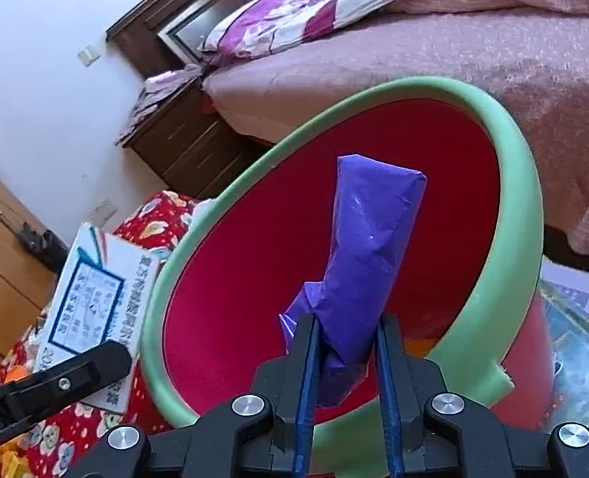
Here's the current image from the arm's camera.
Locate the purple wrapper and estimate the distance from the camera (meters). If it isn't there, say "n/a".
<365, 258>, 0.11m
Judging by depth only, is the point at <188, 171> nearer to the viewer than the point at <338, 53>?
No.
